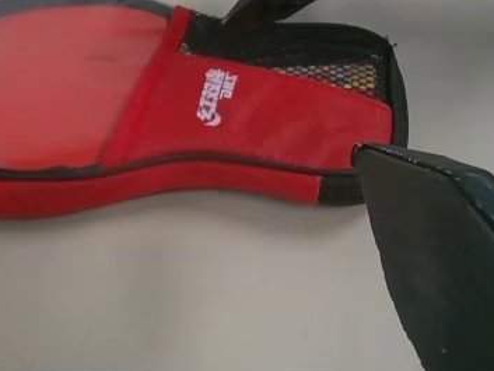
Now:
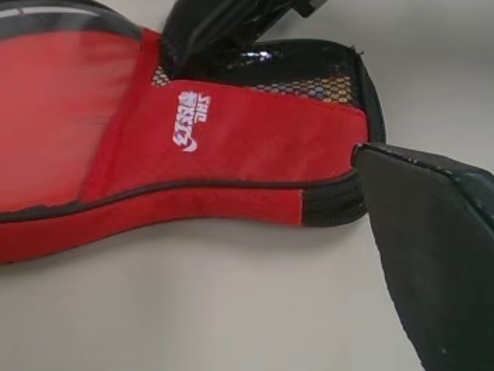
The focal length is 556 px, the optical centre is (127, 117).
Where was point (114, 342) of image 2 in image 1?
[124, 303]
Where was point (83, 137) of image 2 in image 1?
[107, 107]
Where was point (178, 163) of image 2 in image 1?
[200, 135]
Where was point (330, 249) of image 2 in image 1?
[346, 232]
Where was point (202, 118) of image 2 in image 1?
[227, 95]
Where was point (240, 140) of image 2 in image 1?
[263, 118]
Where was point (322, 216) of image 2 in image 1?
[342, 193]
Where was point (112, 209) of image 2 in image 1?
[132, 175]
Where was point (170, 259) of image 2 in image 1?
[185, 229]
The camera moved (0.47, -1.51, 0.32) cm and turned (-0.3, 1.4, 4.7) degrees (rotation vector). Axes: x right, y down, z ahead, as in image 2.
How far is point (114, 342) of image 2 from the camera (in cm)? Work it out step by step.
Same point in image 1: (124, 303)
Lens distortion: small
Corrected for the turn = (124, 303) rotated by (0.3, -1.4, -4.7) degrees = (126, 300)
Shift in y = 300 - 342 = -42 px
Pixels from centre = 300 - 117 = 183 px
Depth = (focal length · move down - pixels from centre · move ahead) / shift = (556 · (-1.51) - 183 · 0.32) / (-42) = (-839.56 - 58.56) / (-42) = -898.12 / (-42) = 21.4 cm
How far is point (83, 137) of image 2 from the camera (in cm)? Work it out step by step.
Same point in image 1: (107, 107)
Lens distortion: small
Corrected for the turn = (107, 107) rotated by (0.3, -1.4, -4.7) degrees = (93, 106)
Shift in y = 106 - 137 = -31 px
Pixels from centre = 106 - 117 = -11 px
Depth = (focal length · move down - pixels from centre · move ahead) / shift = (556 · (-1.51) - (-11) · 0.32) / (-31) = (-839.56 - (-3.52)) / (-31) = -836.04 / (-31) = 27.0 cm
